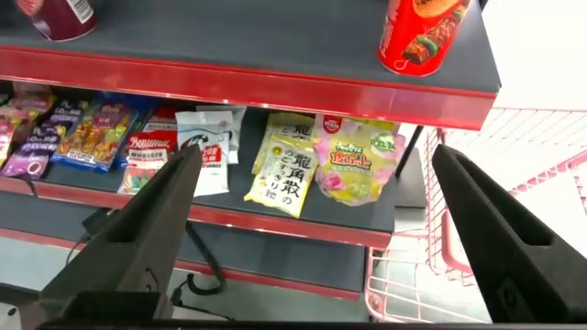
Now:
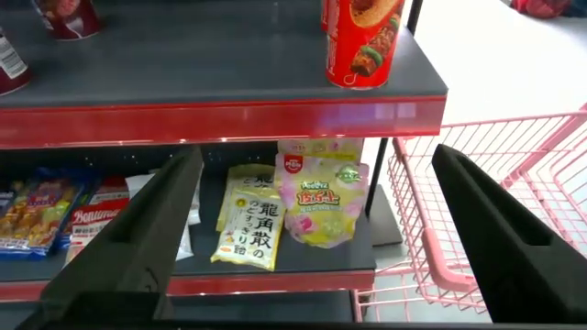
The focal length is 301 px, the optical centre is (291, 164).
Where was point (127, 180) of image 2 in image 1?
[177, 114]
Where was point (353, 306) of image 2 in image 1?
[366, 259]
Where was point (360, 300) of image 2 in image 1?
[374, 253]
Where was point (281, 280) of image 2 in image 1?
[303, 227]
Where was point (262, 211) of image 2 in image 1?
[296, 161]
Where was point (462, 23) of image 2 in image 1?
out of view
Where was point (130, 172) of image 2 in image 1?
[180, 107]
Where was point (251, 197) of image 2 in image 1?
[287, 147]
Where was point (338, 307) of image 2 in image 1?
[353, 256]
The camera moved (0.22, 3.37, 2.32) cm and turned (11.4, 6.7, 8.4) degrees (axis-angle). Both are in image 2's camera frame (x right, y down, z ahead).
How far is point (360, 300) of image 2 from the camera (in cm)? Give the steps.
In image 1: (374, 253)
Lens distortion: small
Corrected for the turn = (374, 253) rotated by (-11.4, -6.7, -8.4) degrees = (359, 308)
Disparity in y = 308 - 300 = 8 px, too small to triangulate
Depth ≈ 96.9 cm
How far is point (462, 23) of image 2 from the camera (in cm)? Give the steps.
In image 1: out of view, so can't triangulate
Depth ≈ 260.4 cm
